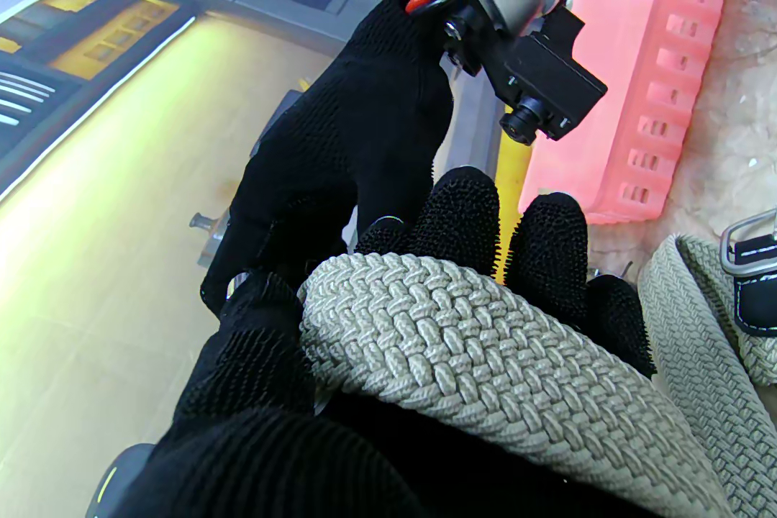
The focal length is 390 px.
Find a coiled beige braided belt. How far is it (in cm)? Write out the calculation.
Location: (425, 339)
Opposite edges: (499, 445), (549, 316)
Apparent size = √((549 − 499)² + (445 − 316)²) = 138 px
Real size ≈ 2.6 cm
Depth = focal length × real size ÷ apparent size = 390 × 2.6 ÷ 138 = 7.3 cm
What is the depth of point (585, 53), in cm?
37.2
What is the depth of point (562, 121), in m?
0.17
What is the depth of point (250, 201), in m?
0.16
